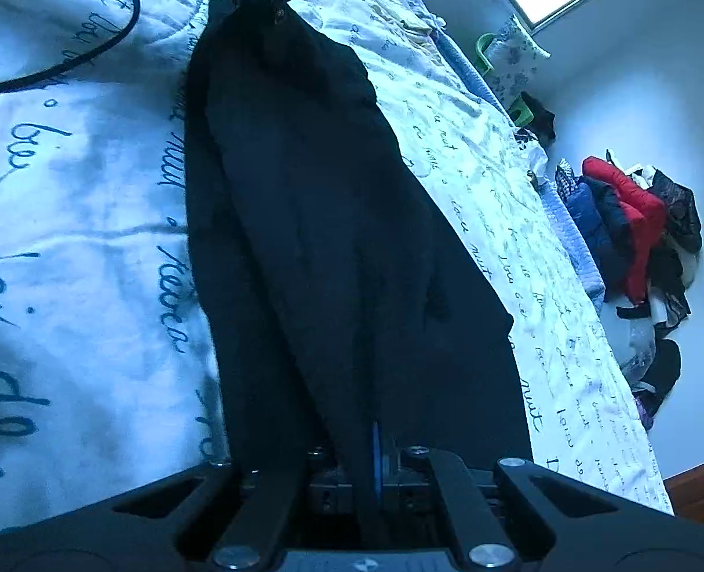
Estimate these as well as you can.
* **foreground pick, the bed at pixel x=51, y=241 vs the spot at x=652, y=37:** bed at pixel x=51, y=241
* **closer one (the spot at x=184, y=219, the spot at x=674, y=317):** spot at x=184, y=219
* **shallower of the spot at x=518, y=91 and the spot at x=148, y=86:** spot at x=148, y=86
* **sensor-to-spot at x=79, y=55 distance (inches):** 6.2
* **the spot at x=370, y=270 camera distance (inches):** 7.5
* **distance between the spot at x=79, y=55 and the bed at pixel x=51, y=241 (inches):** 4.5
